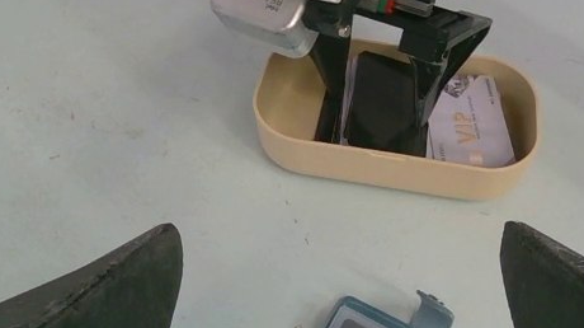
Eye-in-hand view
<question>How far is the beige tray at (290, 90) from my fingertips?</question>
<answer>27.9cm</answer>
